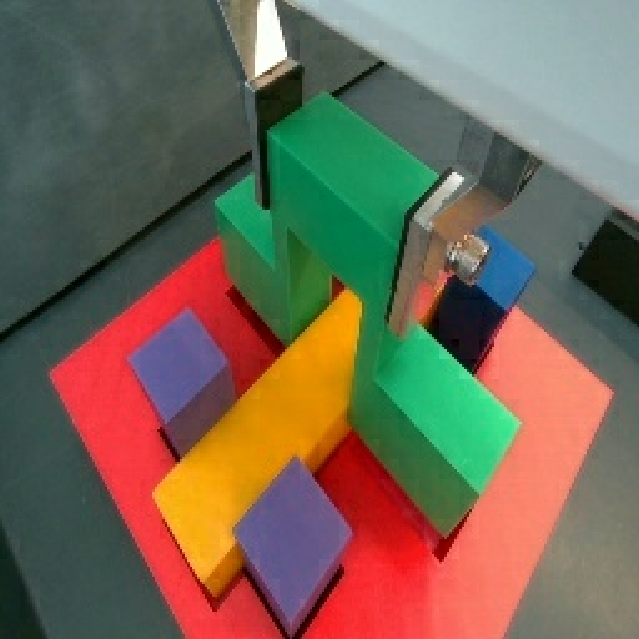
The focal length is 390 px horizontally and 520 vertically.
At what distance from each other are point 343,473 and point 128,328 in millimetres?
139

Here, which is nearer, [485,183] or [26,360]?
[485,183]

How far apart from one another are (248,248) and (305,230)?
0.193 feet

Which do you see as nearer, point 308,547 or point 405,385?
point 308,547

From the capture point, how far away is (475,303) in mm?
188

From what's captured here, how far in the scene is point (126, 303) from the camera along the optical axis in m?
0.304

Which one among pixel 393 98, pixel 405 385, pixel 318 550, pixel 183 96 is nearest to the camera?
pixel 318 550

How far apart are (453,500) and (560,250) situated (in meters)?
0.273

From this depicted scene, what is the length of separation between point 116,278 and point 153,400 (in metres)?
0.196

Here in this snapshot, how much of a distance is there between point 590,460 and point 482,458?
0.171m

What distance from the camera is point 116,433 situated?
0.202 meters

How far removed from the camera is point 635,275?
30.0cm

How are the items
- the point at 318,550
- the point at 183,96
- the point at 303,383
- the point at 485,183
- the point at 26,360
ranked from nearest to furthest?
the point at 485,183, the point at 318,550, the point at 303,383, the point at 26,360, the point at 183,96

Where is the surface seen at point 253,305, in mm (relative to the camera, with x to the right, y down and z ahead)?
(-35, -7, 233)

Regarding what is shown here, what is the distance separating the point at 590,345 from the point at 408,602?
0.232 meters

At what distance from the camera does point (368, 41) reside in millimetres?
77

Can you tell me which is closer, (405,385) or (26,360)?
(405,385)

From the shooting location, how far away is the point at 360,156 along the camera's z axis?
13.7cm

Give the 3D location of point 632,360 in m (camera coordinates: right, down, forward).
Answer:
(0.248, 0.022, 0.299)

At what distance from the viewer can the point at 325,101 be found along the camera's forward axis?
15.2 centimetres

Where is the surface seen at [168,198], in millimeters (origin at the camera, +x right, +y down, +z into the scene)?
(-125, -81, 339)

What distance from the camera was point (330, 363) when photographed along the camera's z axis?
7.58 inches

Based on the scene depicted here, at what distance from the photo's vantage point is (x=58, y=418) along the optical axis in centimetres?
26.1
